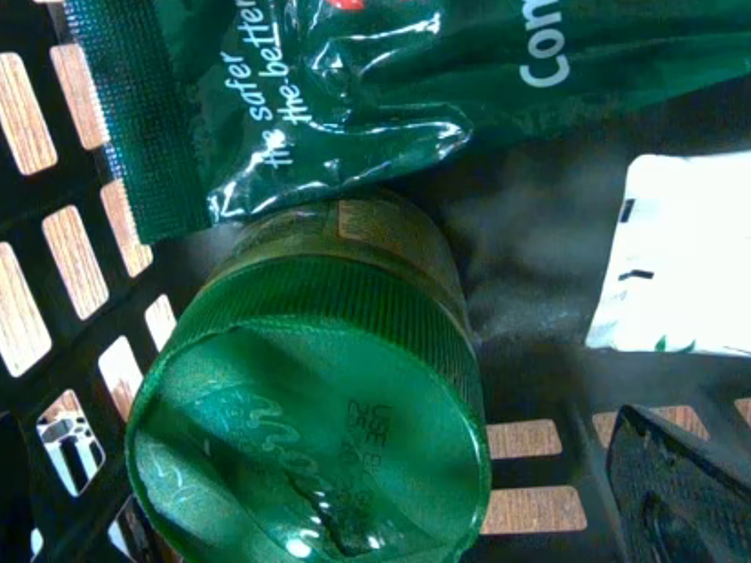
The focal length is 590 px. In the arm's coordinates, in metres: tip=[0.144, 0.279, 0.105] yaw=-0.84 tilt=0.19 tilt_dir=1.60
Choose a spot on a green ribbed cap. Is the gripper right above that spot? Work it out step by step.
Green ribbed cap: pixel (308, 452)
Spot straight below the gripper: (318, 427)
Gap right in the image ≈ -0.002 m
Gap up in the image ≈ -0.006 m
Image right, in the arm's axes = (cos(yaw), sin(yaw)) = (cos(-0.84), sin(-0.84)) = (0.667, -0.745)
Image up, in the arm's axes = (-sin(yaw), cos(yaw)) = (0.745, 0.667)
Move = gap right × image right + gap up × image up = -0.002 × (0.667, -0.745) + (-0.006) × (0.745, 0.667) = (-0.006, -0.003) m
Target = tip + move = (0.144, 0.279) + (-0.006, -0.003) = (0.138, 0.276) m
Length of the move = √((-0.006)² + (-0.003)²) = 0.007 m
Lined up (within 0.02 m)? 0.007 < 0.02, so yes
